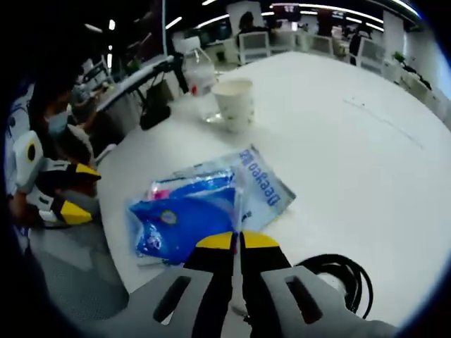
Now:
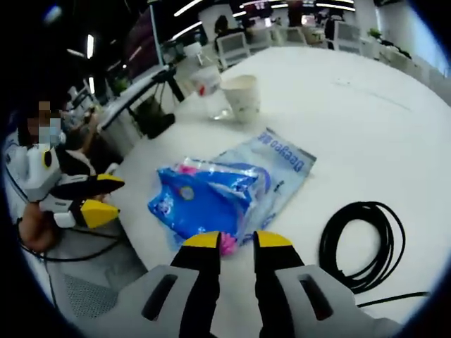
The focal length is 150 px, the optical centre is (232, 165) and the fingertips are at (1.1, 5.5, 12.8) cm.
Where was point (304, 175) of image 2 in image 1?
[278, 212]
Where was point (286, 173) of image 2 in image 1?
[258, 205]
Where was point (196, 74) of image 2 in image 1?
[194, 71]
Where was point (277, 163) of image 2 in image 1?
[251, 190]
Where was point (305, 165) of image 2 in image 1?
[281, 201]
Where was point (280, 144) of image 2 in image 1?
[259, 168]
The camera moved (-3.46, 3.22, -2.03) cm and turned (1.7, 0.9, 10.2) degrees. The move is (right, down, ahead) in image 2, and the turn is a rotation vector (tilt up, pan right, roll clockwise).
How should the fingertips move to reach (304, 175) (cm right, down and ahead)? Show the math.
Same point in image 1: (278, 212)
Lens distortion: small
With the camera's turn undone = (278, 212) rotated by (-1.7, -0.9, -10.2) degrees = (284, 208)
Parallax in y = 208 - 175 = 33 px
Pixels from centre = 208 - 165 = 43 px
Depth = (focal length * move down - pixels from centre * move ahead) / parallax = (150 * 3.22 - 43 * (-2.03)) / 33 = (483 - (-87.29)) / 33 = 570.29 / 33 = 17.3 cm
Right of the camera ≈ 9.1 cm
Down from the camera ≈ 1.3 cm
Offset = (right, down, depth) - fingertips = (9.1, 1.3, 17.3) - (1.1, 5.5, 12.8) = (8.0, -4.2, 4.5) cm
Between the fingers? no
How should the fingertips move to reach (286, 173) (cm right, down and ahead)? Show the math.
Same point in image 1: (258, 205)
Lens distortion: small
With the camera's turn undone = (258, 205) rotated by (-1.7, -0.9, -10.2) degrees = (263, 205)
Parallax in y = 205 - 173 = 32 px
Pixels from centre = 205 - 165 = 40 px
Depth = (focal length * move down - pixels from centre * move ahead) / parallax = (150 * 3.22 - 40 * (-2.03)) / 32 = (483 - (-81.2)) / 32 = 564.2 / 32 = 17.6 cm
Right of the camera ≈ 6.7 cm
Down from the camera ≈ 1.0 cm
Offset = (right, down, depth) - fingertips = (6.7, 1.0, 17.6) - (1.1, 5.5, 12.8) = (5.6, -4.5, 4.8) cm
Between the fingers? no
